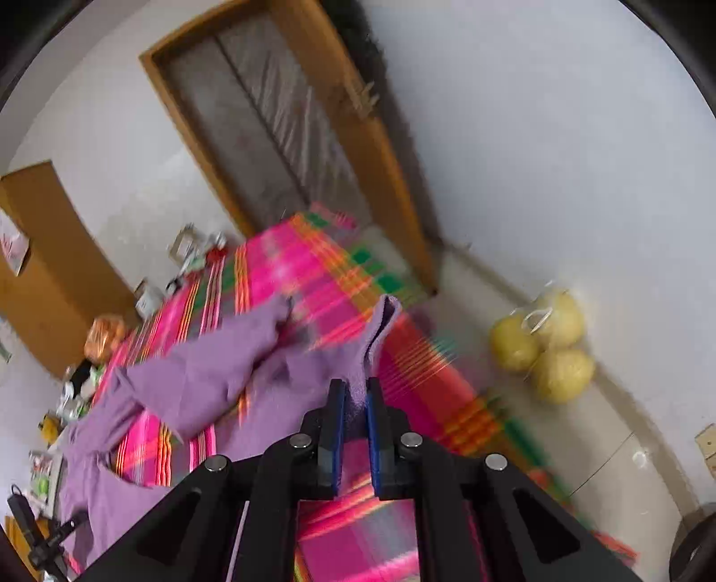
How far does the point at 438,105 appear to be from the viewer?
28.46 inches

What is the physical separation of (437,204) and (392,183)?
414mm

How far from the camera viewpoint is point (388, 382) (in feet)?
0.633

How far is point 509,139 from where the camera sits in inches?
21.77

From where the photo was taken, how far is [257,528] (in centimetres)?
4.3

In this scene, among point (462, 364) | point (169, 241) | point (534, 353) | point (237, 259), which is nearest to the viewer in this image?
point (462, 364)

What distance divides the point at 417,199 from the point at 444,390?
146.7 centimetres

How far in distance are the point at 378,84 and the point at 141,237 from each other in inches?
66.19

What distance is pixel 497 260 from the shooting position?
3.263ft

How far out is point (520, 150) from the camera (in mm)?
542

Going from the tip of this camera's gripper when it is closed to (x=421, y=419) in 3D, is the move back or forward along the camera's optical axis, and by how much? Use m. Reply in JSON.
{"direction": "forward", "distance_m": 0.033}

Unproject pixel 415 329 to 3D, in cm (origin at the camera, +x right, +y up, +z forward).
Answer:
(4.8, -1.3, 22.0)

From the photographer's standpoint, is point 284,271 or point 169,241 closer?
point 284,271

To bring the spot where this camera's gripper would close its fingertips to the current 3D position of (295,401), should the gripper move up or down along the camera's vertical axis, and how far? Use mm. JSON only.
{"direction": "down", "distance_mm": 25}

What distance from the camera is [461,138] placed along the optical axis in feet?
2.439

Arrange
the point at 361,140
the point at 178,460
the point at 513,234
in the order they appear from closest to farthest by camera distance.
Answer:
the point at 178,460 → the point at 513,234 → the point at 361,140

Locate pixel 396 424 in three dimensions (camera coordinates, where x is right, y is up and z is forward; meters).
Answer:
(0.014, -0.039, 0.091)

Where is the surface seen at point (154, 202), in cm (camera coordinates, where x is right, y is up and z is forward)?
(-125.9, 70.2, 126.8)

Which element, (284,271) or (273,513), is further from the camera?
(284,271)

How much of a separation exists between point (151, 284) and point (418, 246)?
1.766 metres

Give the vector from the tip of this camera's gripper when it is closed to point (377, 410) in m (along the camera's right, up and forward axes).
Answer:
(0.007, 0.002, -0.035)

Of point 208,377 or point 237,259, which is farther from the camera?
point 237,259

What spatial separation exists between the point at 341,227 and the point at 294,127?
62.95 inches

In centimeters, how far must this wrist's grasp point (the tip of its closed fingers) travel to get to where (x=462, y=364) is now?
8.9

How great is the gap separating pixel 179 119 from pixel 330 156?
1.074 m

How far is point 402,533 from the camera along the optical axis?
11.2 centimetres

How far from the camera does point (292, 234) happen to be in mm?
515
